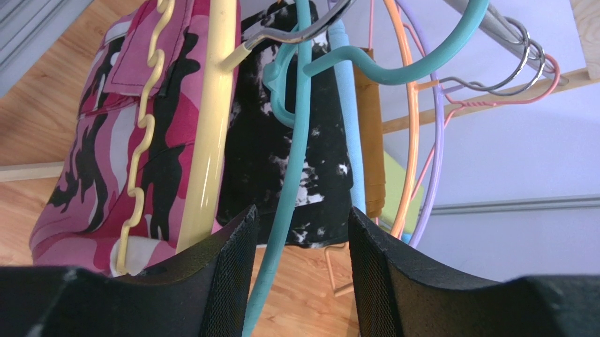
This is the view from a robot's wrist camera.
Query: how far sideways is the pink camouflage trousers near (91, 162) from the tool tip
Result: 7.7 inches left
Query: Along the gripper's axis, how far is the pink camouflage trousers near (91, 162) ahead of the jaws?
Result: 4.0 inches
